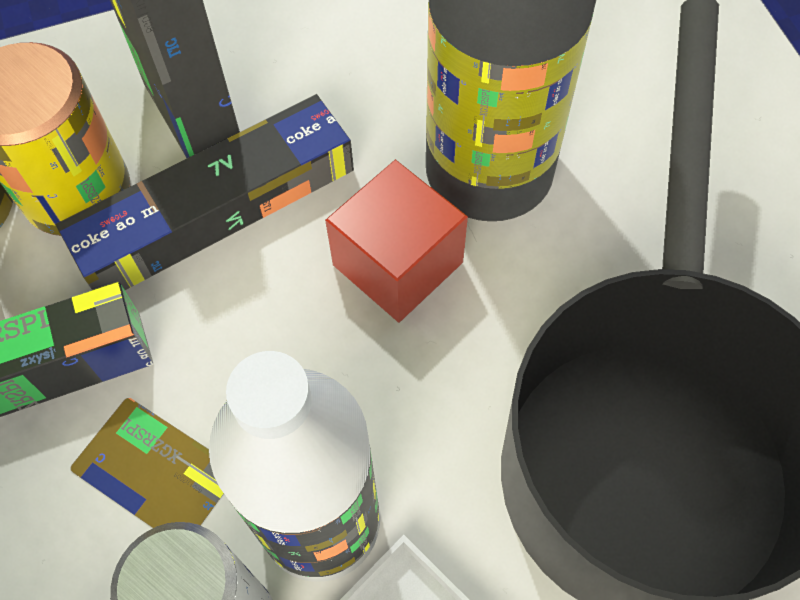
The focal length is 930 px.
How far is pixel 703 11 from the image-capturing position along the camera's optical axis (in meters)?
0.532

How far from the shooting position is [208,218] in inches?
23.02

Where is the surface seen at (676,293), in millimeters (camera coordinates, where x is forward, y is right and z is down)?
(508, 151, -4)

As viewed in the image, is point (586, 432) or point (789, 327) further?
point (586, 432)

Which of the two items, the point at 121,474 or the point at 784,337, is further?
the point at 121,474

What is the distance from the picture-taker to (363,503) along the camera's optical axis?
43.0cm

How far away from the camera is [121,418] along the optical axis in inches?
22.01

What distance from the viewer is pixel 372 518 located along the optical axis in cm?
47.7

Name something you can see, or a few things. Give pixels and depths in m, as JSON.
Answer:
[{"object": "pot", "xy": [663, 408], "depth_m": 0.553}, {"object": "cube", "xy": [397, 239], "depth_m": 0.543}]

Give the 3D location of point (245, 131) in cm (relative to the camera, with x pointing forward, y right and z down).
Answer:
(60.6, -10.1, -11.0)

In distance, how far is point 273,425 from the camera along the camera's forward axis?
0.334 metres

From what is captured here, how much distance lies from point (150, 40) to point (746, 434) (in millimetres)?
408

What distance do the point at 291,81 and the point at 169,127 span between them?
93 millimetres

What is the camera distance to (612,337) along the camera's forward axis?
557 millimetres

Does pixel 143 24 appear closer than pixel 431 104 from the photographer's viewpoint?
Yes

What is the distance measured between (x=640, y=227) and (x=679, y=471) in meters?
0.165

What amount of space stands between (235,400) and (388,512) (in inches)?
8.62

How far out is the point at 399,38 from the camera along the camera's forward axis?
68.6 cm
